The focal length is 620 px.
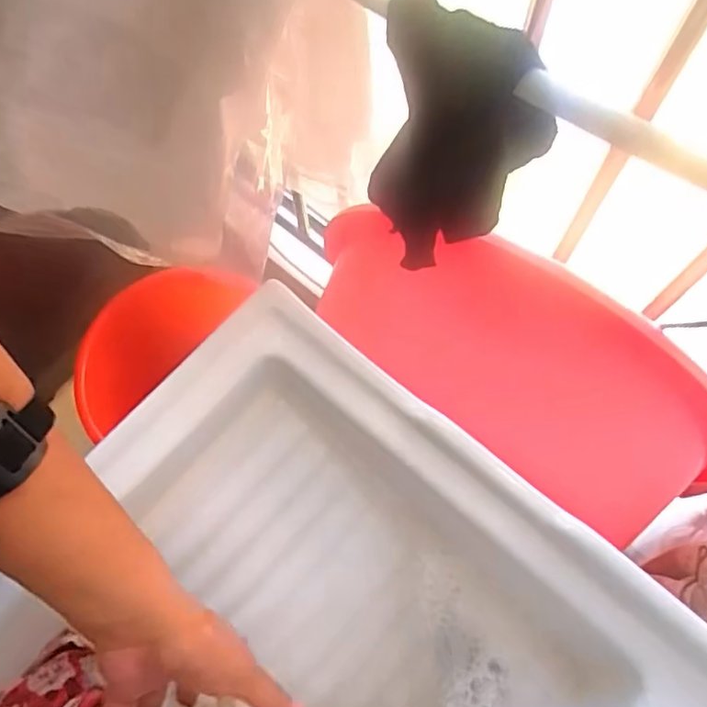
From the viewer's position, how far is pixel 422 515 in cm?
55.2

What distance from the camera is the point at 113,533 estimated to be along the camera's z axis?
1.165ft

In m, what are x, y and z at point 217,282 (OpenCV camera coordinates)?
(-0.217, -0.113, 1.000)

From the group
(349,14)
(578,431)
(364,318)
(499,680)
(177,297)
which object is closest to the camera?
(349,14)

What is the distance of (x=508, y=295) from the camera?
53.7 centimetres

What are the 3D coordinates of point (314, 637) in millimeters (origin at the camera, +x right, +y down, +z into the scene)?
(-34, 248, 531)

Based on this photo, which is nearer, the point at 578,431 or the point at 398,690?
the point at 398,690

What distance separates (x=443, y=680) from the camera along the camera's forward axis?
0.515 meters

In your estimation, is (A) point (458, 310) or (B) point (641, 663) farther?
(A) point (458, 310)

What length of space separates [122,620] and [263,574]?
0.196 m

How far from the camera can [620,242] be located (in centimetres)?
60.0

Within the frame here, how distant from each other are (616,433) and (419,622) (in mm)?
261

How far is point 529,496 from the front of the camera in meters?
0.466

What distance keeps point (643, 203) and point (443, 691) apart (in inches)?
17.99

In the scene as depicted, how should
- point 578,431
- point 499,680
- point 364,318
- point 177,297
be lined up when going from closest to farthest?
point 499,680
point 578,431
point 364,318
point 177,297

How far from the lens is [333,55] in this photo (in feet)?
1.564

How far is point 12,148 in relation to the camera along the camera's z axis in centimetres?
52.8

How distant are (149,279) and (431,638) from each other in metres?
0.714

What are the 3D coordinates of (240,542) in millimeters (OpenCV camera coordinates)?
(-100, 166, 540)

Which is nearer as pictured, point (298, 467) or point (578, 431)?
point (298, 467)

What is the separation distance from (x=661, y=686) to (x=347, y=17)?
0.517 meters

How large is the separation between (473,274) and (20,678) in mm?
510

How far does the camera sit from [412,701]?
0.514 meters
